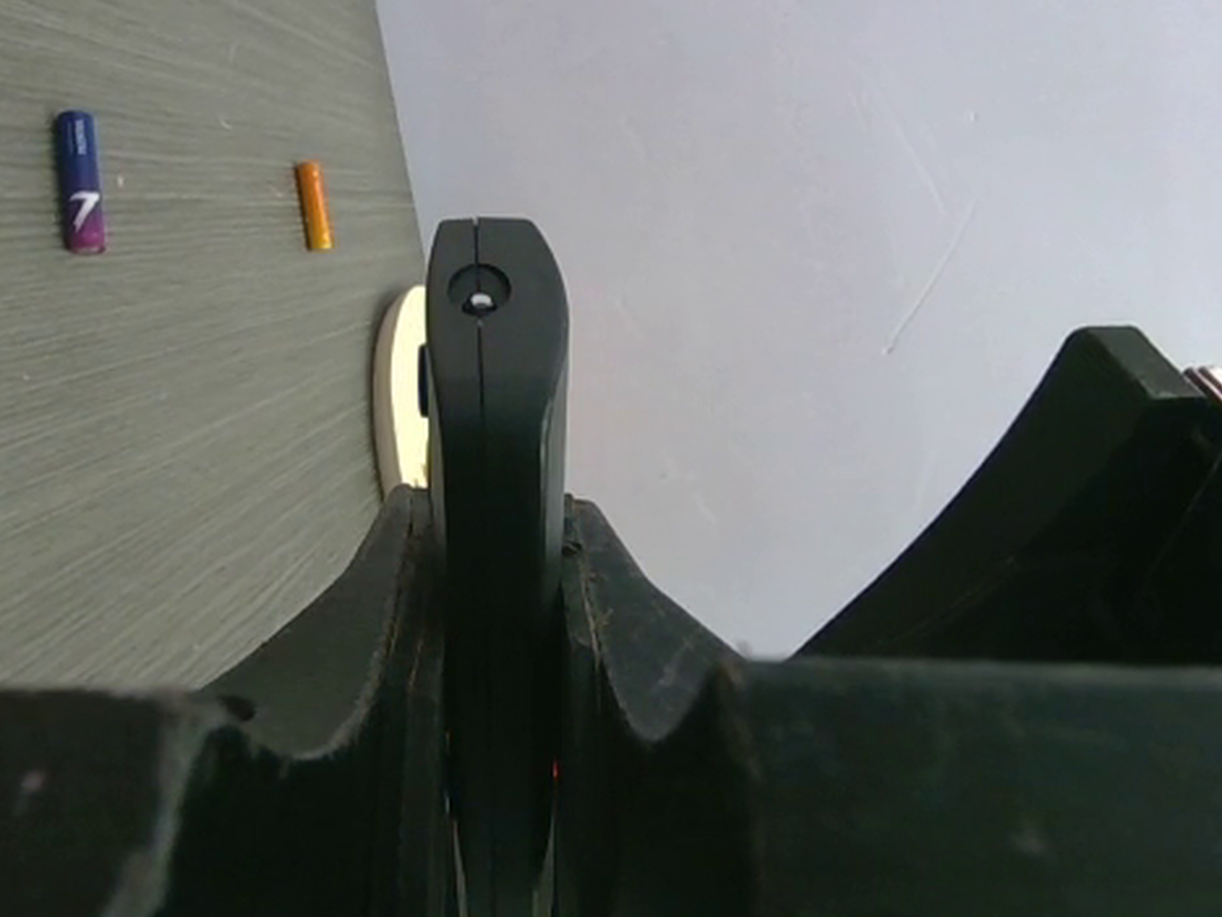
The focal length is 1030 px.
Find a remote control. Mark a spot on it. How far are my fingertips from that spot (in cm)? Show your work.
Where the fingertips would meet: at (501, 520), depth ≈ 14.9 cm
Remote control: at (500, 429), depth ≈ 8.9 cm
Forward = object depth - fingertip depth = 8.9 - 14.9 = -6.0 cm
Right of the fingertips ≈ 0.1 cm
Down from the fingertips ≈ -1.5 cm
Straight-line distance = √(forward² + right² + down²) = √((-6.0)² + 0.1² + (-1.5)²) = 6.2 cm
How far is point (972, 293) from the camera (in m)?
0.70
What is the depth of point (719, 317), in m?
0.73
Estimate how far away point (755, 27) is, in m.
0.70
